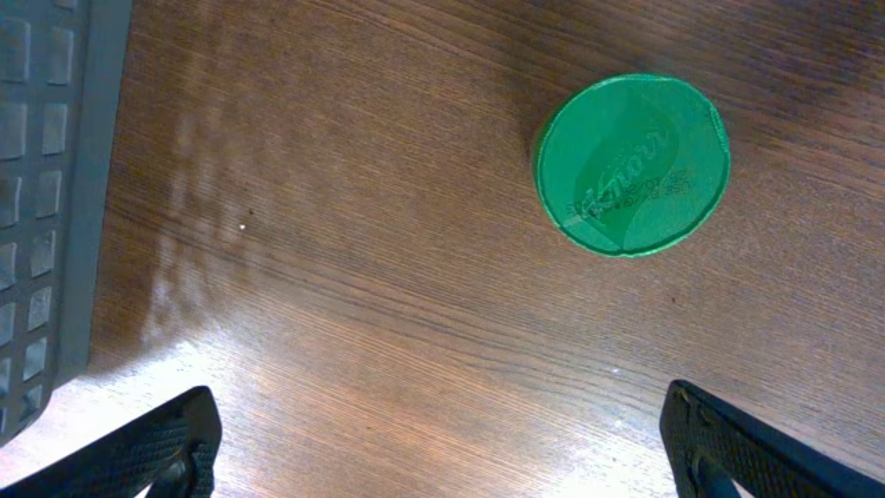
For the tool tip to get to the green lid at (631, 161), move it sixty-seven millimetres right, thirty-one millimetres up and eighty-five millimetres forward.
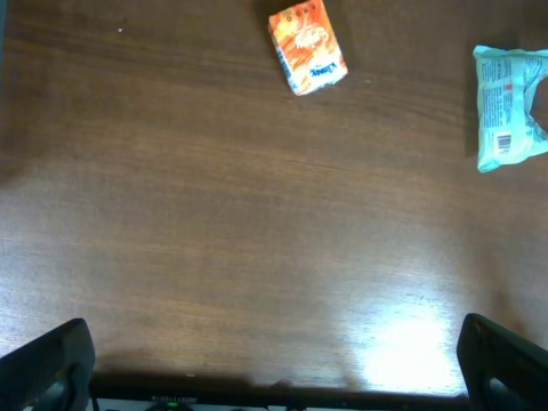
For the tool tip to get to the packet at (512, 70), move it two hundred thirty-five millimetres right, thirty-two millimetres up and three hundred twenty-one millimetres forward.
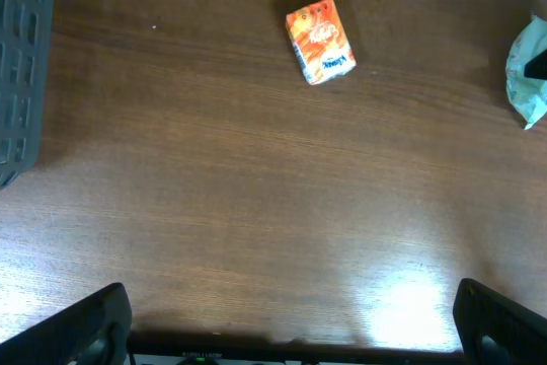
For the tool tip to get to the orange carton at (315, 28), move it twenty-two millimetres right, sixty-six millimetres up and three hundred five millimetres forward.
